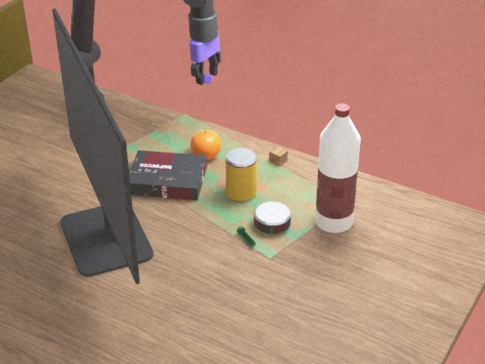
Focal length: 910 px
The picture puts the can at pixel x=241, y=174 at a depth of 2.12 m.
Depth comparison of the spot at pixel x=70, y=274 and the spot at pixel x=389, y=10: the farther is the spot at pixel x=389, y=10.
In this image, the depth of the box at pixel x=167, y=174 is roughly 2.20 m.
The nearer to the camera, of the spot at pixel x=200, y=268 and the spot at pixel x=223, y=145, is the spot at pixel x=200, y=268.
